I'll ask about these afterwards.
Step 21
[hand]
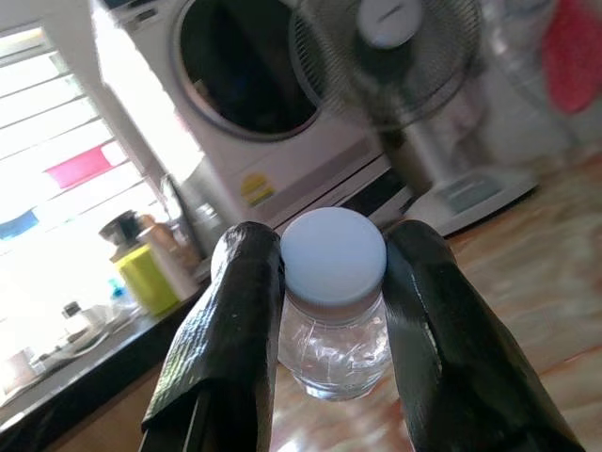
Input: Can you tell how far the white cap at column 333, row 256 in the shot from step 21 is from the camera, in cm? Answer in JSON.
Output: {"value_cm": 9.6}
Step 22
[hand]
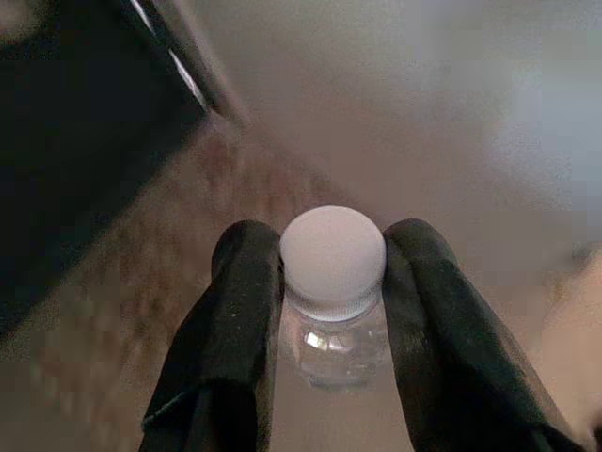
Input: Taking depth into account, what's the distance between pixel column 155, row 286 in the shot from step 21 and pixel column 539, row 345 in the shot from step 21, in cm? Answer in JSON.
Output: {"value_cm": 102.2}
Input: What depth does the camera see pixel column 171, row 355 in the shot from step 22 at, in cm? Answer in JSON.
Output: {"value_cm": 6.0}
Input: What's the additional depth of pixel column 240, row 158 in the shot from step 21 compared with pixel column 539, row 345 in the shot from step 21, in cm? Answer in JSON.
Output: {"value_cm": 64.5}
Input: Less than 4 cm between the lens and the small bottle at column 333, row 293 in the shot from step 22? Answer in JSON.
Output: {"value": false}
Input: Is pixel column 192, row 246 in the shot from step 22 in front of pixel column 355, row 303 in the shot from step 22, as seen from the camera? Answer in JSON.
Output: {"value": false}
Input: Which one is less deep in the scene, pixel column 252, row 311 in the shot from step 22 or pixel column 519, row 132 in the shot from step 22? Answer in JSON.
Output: {"value": "pixel column 252, row 311 in the shot from step 22"}
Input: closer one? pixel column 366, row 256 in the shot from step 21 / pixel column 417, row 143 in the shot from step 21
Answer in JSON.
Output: {"value": "pixel column 366, row 256 in the shot from step 21"}
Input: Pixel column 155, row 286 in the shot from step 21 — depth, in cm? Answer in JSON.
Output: {"value_cm": 112.7}
